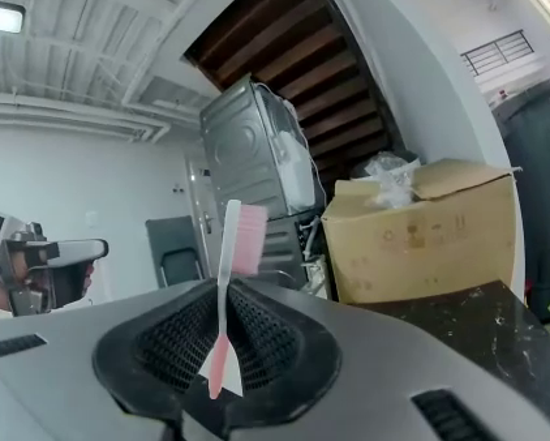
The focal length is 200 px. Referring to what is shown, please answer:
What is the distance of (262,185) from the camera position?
3.319 feet

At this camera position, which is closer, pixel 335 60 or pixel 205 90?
pixel 335 60

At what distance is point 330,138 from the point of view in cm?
218.8

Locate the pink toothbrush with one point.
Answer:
(236, 245)

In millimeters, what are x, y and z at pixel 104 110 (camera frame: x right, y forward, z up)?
(-1671, 1287, 1049)

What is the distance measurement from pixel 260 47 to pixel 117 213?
2.217m

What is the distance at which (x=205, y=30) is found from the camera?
1.172 metres

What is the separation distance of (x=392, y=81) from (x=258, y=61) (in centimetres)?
117.1

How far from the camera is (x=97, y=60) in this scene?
3.038ft

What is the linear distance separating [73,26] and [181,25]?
927mm

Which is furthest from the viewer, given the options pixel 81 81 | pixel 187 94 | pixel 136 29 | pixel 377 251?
pixel 187 94

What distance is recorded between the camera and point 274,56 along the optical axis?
4.582ft

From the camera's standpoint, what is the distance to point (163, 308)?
0.070m

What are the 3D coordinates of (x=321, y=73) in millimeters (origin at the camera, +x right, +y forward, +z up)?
(480, 1489, 1282)

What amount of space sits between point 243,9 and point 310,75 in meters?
0.833

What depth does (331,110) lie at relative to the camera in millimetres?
1868

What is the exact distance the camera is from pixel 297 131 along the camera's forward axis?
122.3cm

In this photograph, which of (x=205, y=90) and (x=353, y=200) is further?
(x=205, y=90)
